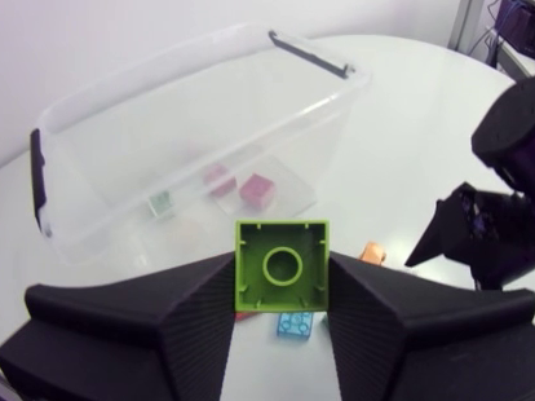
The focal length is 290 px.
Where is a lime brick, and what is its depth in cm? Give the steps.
Position in the image: (283, 267)
Edge pixels: (281, 221), (281, 312)
Size in the image = 312 − 221 = 91 px
Actual size ≈ 3.2 cm
Distance = focal length × actual size / size in the image = 290 × 3.2 / 91 = 10.2 cm
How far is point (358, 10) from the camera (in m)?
0.74
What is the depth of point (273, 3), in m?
0.59
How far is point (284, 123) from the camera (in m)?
0.19
